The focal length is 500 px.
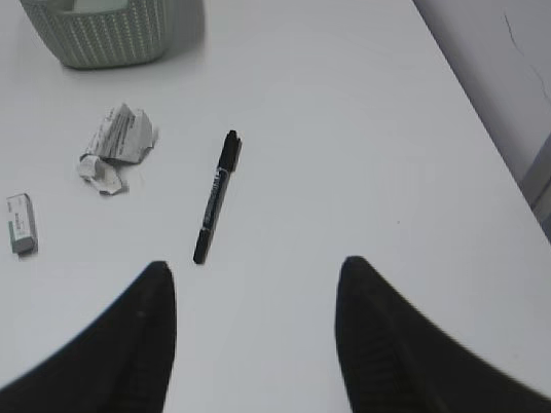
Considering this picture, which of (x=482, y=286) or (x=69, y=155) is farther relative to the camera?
(x=69, y=155)

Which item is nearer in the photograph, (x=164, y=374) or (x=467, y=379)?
(x=467, y=379)

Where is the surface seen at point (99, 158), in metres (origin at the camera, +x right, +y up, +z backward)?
(-0.146, 0.040, -0.415)

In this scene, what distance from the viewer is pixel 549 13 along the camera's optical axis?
42.0 centimetres

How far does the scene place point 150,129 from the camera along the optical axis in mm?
457

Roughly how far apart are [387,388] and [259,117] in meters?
0.412

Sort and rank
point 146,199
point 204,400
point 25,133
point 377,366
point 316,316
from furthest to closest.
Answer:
point 25,133, point 146,199, point 316,316, point 204,400, point 377,366

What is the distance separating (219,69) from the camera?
52.2 centimetres

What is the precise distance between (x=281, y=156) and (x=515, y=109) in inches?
8.88

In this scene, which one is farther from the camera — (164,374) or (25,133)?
(25,133)

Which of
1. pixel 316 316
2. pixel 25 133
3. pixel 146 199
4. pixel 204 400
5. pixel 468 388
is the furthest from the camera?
pixel 25 133

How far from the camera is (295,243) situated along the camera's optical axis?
39.6 cm

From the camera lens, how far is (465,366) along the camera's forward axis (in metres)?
0.078

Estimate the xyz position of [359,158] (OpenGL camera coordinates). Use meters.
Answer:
(0.074, 0.043, -0.449)

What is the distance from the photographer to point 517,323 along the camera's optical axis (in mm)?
361

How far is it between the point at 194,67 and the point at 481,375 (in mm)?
494

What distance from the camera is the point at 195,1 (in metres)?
0.596

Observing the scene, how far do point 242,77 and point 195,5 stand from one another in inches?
5.61

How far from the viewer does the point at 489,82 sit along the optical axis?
512 mm

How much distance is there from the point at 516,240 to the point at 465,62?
23.4cm

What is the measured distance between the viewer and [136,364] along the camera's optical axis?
0.087 m

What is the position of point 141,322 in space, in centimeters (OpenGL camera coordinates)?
(-2.4, -2.0, -9.0)

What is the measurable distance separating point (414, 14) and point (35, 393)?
59.6 cm
